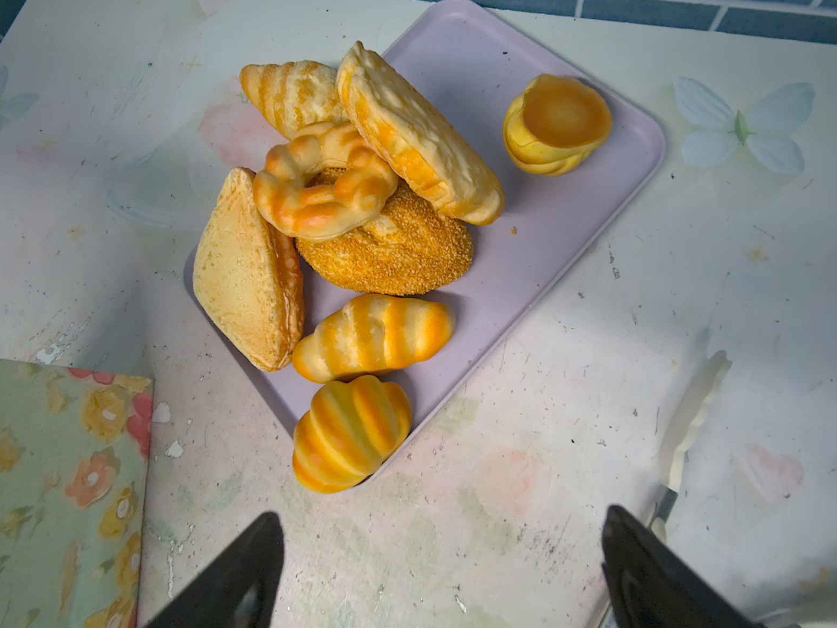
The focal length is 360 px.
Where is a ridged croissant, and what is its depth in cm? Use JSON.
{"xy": [382, 333], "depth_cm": 27.1}
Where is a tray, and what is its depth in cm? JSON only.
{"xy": [461, 56], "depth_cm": 34.9}
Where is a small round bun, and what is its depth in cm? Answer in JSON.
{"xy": [407, 253], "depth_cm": 27.3}
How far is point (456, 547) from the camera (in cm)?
26.5
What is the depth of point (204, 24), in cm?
42.3
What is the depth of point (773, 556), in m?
0.23
